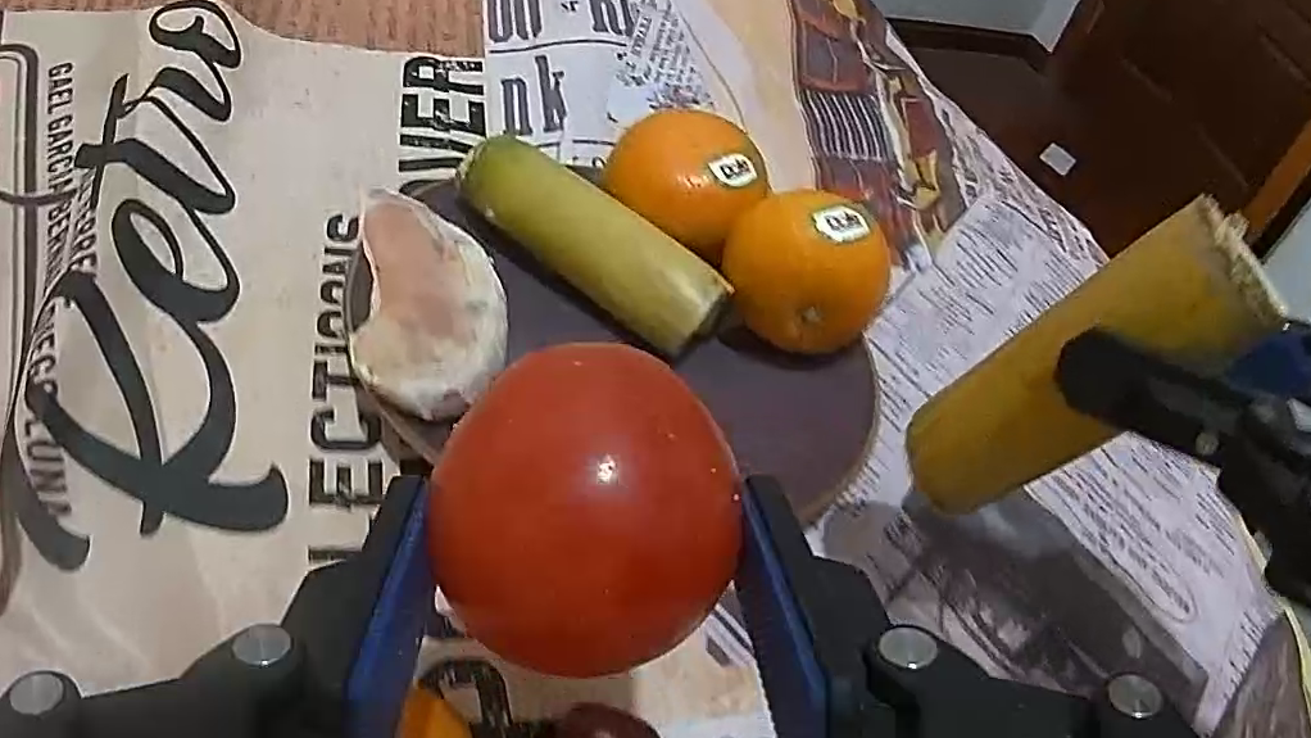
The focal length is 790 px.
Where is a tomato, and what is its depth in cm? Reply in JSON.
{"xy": [585, 508], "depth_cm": 9.7}
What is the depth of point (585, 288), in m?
0.287
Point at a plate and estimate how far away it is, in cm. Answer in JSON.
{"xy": [845, 425], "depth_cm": 26.5}
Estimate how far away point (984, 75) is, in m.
1.854
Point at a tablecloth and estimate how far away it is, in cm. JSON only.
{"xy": [178, 367], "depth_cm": 23.7}
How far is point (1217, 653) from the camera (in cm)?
23.1
